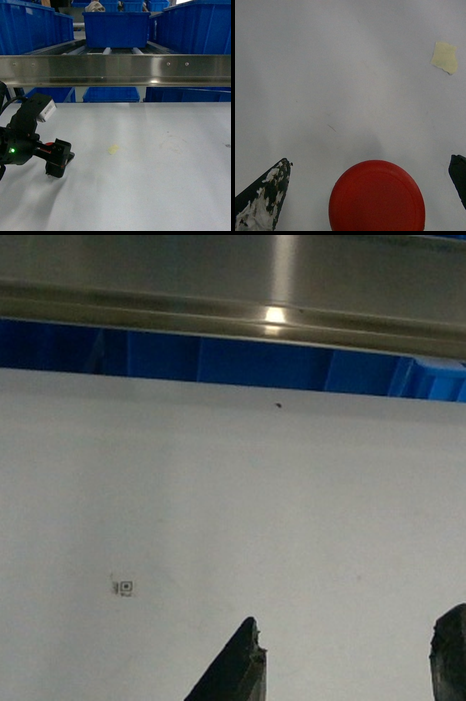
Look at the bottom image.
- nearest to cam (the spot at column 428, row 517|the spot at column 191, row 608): The spot at column 191, row 608.
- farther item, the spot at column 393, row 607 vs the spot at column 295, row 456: The spot at column 295, row 456.
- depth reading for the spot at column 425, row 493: 0.480 m.
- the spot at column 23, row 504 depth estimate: 0.444 m.
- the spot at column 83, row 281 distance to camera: 0.447 m.
